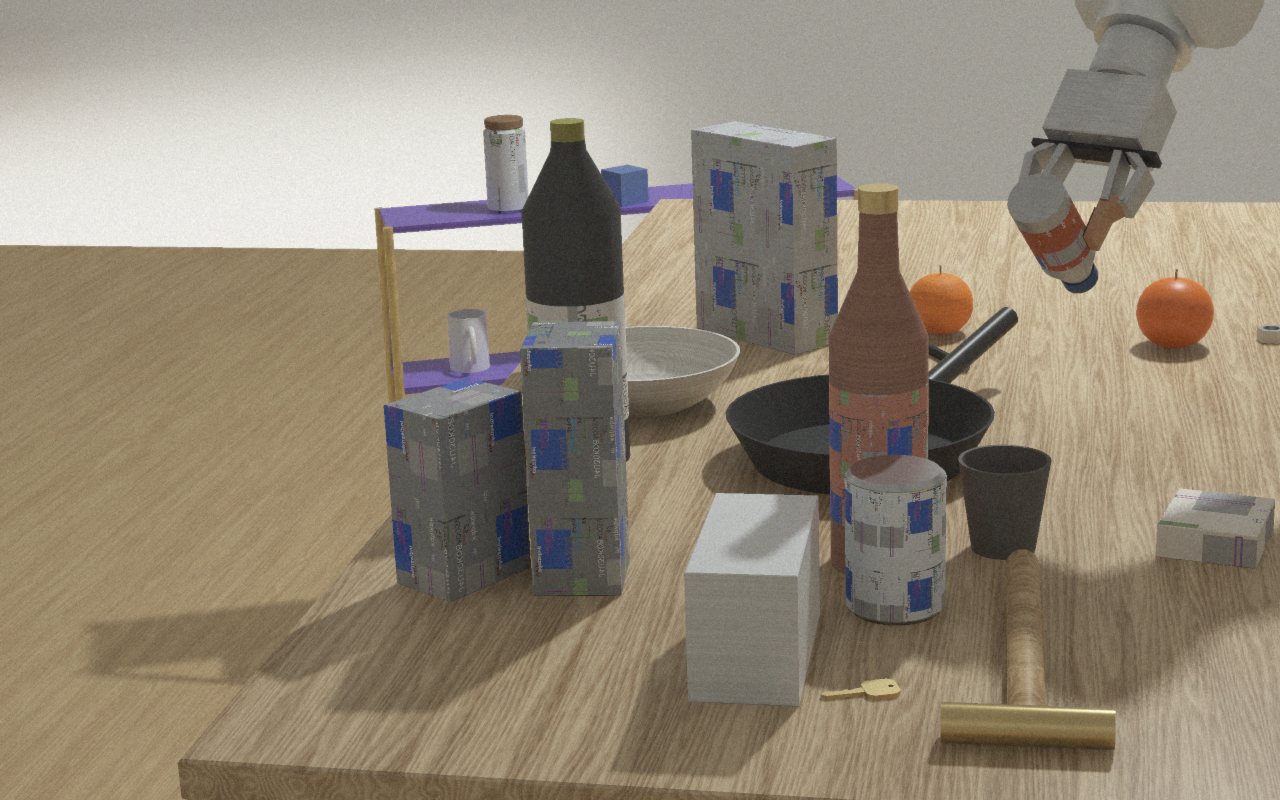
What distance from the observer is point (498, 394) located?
1.634 meters

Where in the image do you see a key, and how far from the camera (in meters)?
(869, 690), 1.441 meters

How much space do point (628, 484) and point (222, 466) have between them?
3027 millimetres

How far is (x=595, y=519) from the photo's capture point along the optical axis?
5.270ft

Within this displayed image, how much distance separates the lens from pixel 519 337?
5678 mm

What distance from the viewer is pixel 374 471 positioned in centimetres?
467.5

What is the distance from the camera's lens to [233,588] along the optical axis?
13.296 feet

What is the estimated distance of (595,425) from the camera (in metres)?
1.583

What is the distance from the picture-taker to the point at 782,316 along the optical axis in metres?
2.232

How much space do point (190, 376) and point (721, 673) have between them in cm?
419.2

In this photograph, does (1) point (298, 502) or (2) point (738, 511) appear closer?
(2) point (738, 511)

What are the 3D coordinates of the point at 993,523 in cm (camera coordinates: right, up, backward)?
(27.7, -9.7, -165.5)

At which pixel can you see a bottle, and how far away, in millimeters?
(875, 359), 1583 millimeters

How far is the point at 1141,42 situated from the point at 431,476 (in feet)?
2.221

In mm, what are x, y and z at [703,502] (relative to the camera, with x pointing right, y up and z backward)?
(55, -88, -1814)

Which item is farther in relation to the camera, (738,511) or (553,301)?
(553,301)

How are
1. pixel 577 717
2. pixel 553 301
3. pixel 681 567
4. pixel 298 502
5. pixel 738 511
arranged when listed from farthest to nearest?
1. pixel 298 502
2. pixel 553 301
3. pixel 681 567
4. pixel 738 511
5. pixel 577 717

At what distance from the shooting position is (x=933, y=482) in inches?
60.11

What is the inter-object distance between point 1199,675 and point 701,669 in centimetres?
34.4
